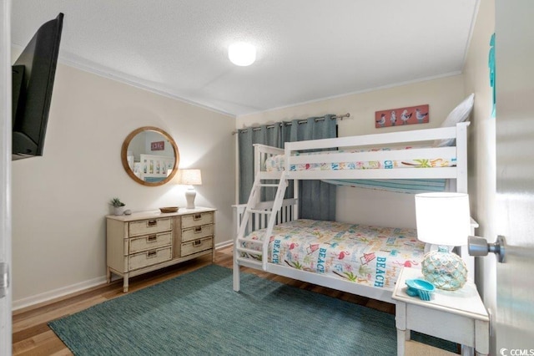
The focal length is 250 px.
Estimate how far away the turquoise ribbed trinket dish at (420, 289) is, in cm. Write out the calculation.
Edge pixels: (405, 282), (434, 292)
Real span ~ 15.4 cm
Span in the image = sqrt((434 - 405)**2 + (292 - 282)**2) = 31 px
Distance from the camera = focal length * real span / span in the image = 250 * 15.4 / 31 = 124.2 cm
